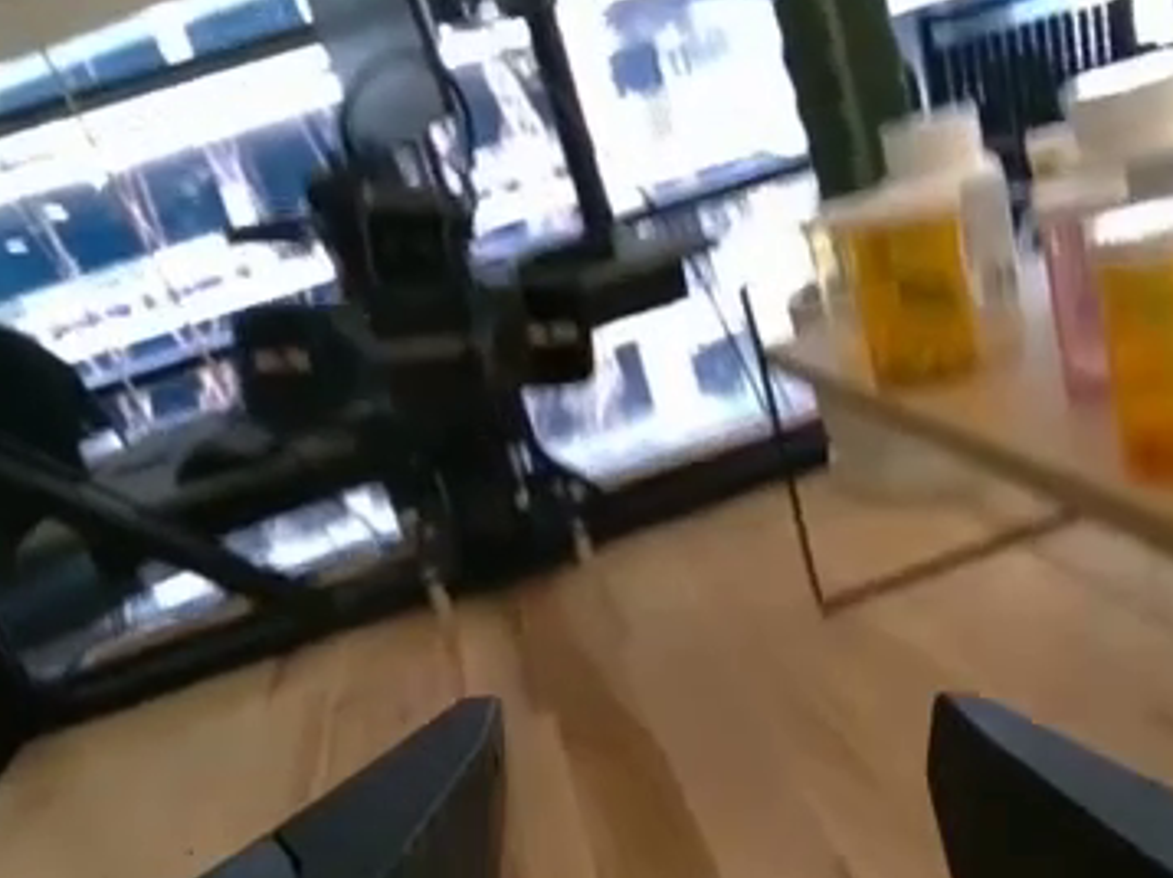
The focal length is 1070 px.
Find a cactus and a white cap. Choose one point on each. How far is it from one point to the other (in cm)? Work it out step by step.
Cactus: pixel (843, 57), depth ≈ 62.8 cm
White cap: pixel (928, 142), depth ≈ 42.8 cm
Difference across the image ≈ 12.9 cm
Depth difference = 62.8 - 42.8 = 20.0 cm
Total distance = √(difference across the image² + depth difference²) = √(12.9² + 20.0²) = 23.8 cm
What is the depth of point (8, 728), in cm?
72.1
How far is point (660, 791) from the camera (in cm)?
45.7
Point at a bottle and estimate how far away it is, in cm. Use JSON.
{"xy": [1148, 240], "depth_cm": 23.9}
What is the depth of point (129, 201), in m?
3.408
